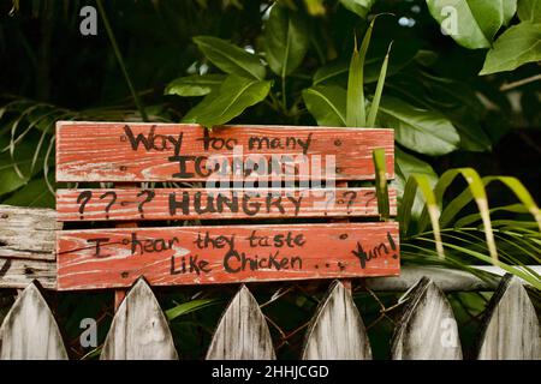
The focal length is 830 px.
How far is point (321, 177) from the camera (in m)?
1.175
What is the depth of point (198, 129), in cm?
114.6
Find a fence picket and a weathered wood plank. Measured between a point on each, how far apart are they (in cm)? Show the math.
Fence picket: at (140, 329), depth: about 109.1 cm
Weathered wood plank: at (224, 253), depth: about 113.1 cm
Offset in the image plane: about 14.4 cm
Depth offset = 113.1 - 109.1 = 4.0 cm
Total distance = sqrt(offset in the image plane^2 + depth offset^2) = sqrt(14.4^2 + 4.0^2) = 14.9 cm
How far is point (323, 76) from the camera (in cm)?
141.5
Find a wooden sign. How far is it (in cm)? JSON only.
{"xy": [220, 195], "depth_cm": 113.9}
